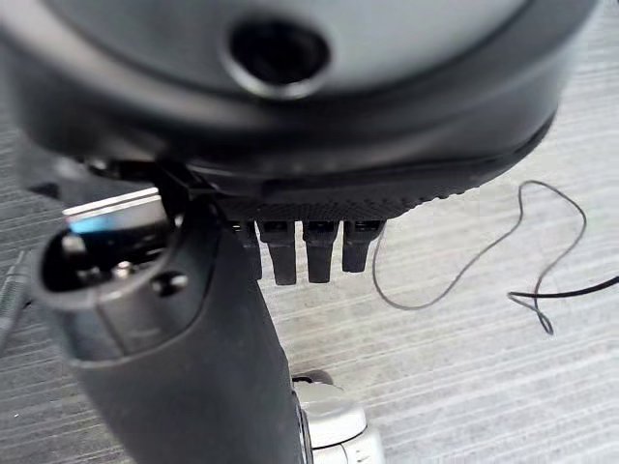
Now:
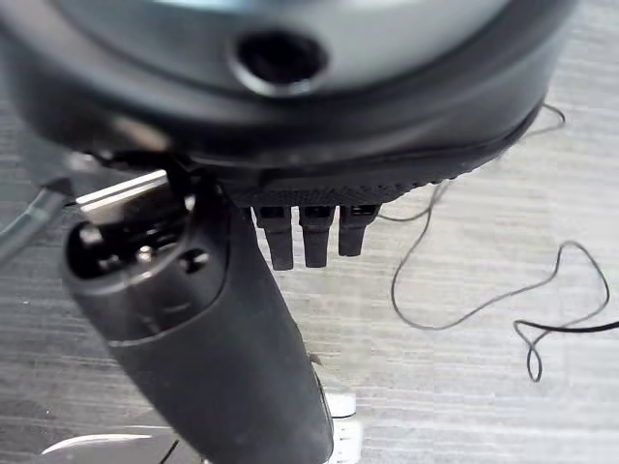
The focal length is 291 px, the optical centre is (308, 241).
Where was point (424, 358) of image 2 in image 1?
[426, 336]
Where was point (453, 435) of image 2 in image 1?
[478, 403]
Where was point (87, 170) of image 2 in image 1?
moved
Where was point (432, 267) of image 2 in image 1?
[407, 246]
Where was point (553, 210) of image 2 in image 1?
hidden
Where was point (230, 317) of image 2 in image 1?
on the gripper
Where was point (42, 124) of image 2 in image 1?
on the gripper
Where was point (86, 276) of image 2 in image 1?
on the gripper
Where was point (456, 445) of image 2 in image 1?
[484, 411]
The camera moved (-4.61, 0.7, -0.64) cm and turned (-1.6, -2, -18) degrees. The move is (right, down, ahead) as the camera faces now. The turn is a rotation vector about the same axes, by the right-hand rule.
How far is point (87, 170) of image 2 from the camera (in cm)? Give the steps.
Match in image 1: it moved, so can't triangulate
Estimated depth ≈ 5.8 cm
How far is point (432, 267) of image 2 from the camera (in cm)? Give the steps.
Match in image 1: (407, 246)
Lens distortion: small
Without the rotation = (407, 246) rotated by (1.6, 2, 18) degrees = (413, 270)
Disparity in x = 413 - 432 = -19 px
Pixels from centre = 413 - 308 = 105 px
Depth = (focal length · move right - pixels from centre · move ahead) / disparity = (291 · (-4.61) - 105 · (-0.64)) / (-19) = (-1341.51 - (-67.2)) / (-19) = -1274.31 / (-19) = 67.1 cm
